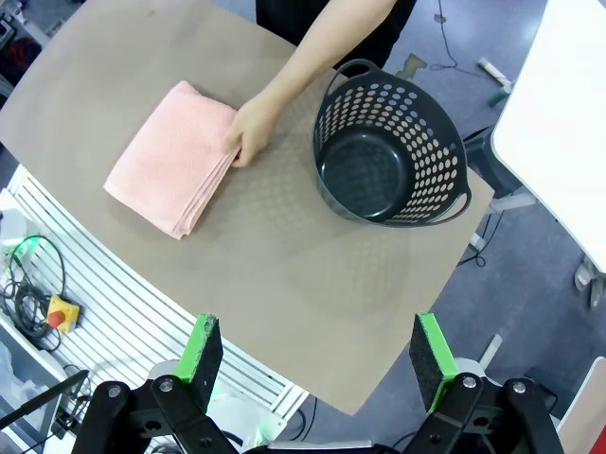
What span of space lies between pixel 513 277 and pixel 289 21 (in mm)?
1706

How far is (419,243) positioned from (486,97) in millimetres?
1567

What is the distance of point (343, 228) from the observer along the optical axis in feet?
2.23

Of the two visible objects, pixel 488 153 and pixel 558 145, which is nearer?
pixel 558 145

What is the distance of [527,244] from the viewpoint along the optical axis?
5.447 ft

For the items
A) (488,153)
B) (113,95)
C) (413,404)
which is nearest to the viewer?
(113,95)

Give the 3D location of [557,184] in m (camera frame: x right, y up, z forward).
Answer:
(0.675, 0.129, 0.734)

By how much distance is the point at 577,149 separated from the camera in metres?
0.75

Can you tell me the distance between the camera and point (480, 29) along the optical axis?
1.75m

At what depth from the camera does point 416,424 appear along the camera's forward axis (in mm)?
1572

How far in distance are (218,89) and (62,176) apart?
41.2 cm

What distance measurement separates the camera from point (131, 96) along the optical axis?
0.66m

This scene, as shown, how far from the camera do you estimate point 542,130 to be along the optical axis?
0.74 m

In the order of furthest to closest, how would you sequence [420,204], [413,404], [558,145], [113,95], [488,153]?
[413,404] > [488,153] > [558,145] > [113,95] > [420,204]

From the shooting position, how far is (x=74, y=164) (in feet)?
2.12

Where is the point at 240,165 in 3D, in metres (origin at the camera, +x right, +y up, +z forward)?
(-0.121, 0.129, 0.636)

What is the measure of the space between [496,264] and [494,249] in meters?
0.08

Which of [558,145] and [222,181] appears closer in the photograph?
[222,181]

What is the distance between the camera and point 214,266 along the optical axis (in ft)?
2.16

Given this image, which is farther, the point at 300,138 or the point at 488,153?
the point at 488,153

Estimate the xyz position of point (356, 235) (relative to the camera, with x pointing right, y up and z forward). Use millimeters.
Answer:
(104, -6, 680)

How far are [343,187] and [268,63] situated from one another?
32.3 cm

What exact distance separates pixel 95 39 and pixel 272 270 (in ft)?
2.45
